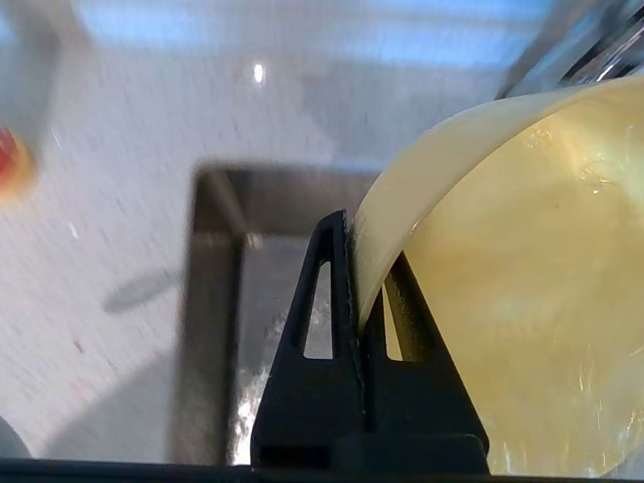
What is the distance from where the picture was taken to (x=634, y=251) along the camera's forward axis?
0.492 ft

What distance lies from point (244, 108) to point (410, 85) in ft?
0.445

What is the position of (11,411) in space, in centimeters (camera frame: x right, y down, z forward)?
(-20.1, 11.0, 27.1)

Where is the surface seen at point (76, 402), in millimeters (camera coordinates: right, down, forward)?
(-161, 106, 277)

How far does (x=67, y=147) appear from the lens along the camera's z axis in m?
0.316

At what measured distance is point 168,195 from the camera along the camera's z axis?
0.316 m

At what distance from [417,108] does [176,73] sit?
19.3 cm

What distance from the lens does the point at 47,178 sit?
309mm

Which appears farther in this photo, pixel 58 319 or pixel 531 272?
pixel 58 319

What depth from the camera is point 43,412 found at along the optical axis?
10.76 inches

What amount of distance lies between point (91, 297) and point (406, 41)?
30.0 centimetres

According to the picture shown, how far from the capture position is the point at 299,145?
33.6 cm

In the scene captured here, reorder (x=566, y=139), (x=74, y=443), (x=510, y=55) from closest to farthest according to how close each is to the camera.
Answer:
(x=566, y=139), (x=74, y=443), (x=510, y=55)

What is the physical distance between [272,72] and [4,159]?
0.200 m

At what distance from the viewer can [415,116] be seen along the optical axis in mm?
352

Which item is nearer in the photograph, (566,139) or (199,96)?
(566,139)

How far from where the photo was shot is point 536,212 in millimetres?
155

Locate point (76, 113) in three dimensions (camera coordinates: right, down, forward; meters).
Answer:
(-0.186, -0.097, 0.323)

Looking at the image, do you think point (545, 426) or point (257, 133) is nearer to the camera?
point (545, 426)

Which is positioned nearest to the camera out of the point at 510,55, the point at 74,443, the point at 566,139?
the point at 566,139

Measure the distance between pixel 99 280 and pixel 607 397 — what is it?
29.2 cm

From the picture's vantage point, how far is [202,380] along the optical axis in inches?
11.97

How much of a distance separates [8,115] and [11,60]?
0.156 ft
